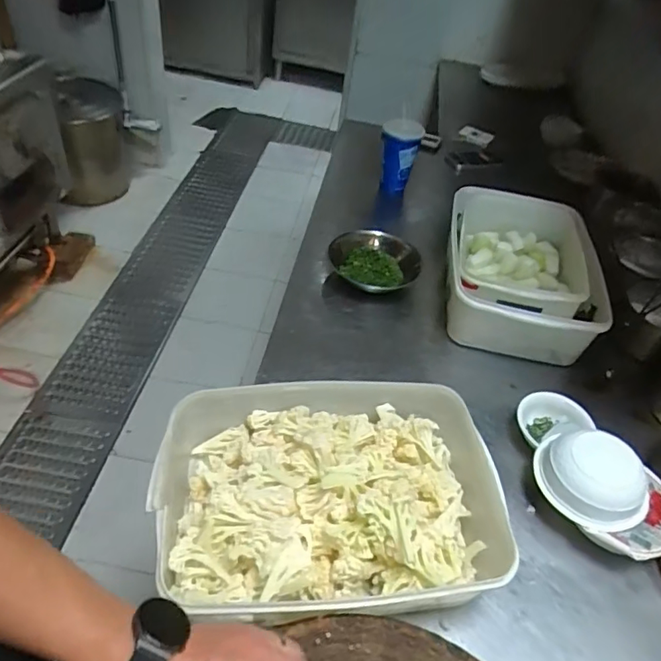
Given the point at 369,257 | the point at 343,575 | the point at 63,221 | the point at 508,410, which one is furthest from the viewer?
the point at 63,221

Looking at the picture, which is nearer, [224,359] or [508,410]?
[508,410]

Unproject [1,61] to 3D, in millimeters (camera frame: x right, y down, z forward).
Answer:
(-891, -728, 1431)

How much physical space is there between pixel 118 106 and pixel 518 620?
6.893 feet

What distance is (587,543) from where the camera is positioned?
72.0 cm

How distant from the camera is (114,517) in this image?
1466mm

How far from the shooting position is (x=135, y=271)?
6.789 feet

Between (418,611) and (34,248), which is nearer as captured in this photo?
(418,611)

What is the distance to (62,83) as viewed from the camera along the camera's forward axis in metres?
2.157

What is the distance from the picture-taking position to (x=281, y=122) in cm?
273.2

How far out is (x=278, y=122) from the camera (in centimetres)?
272.4

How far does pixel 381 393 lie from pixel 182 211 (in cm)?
179.5

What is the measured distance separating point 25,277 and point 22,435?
1.972 feet

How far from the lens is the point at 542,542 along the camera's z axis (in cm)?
71.1

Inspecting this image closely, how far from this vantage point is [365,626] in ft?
1.747

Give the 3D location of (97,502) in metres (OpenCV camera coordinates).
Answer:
(-0.648, 0.479, 1.471)

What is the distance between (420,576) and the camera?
59.1cm

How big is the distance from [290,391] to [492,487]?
0.285m

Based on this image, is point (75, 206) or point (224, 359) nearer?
point (224, 359)

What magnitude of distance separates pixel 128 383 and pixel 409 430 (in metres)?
1.307

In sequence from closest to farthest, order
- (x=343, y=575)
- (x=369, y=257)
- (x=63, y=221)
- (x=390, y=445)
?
(x=343, y=575) → (x=390, y=445) → (x=369, y=257) → (x=63, y=221)

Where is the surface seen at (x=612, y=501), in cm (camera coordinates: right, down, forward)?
(35.8, 21.7, 67.1)

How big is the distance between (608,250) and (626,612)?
0.762 meters
